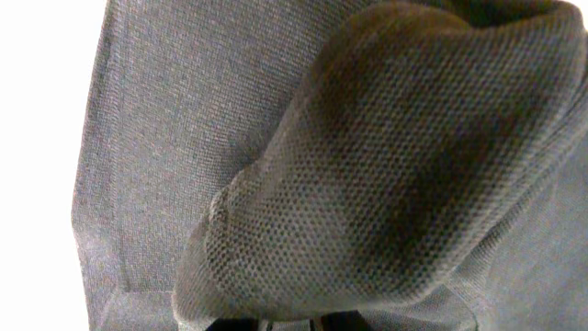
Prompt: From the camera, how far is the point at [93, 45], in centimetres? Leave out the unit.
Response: 8.8

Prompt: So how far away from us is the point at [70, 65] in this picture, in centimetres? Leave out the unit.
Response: 9.0

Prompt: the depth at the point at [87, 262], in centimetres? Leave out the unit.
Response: 12.8

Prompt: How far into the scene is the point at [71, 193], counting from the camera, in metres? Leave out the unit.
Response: 0.112

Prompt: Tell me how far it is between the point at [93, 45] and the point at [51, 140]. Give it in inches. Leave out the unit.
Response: 1.5

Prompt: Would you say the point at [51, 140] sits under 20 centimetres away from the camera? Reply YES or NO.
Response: YES

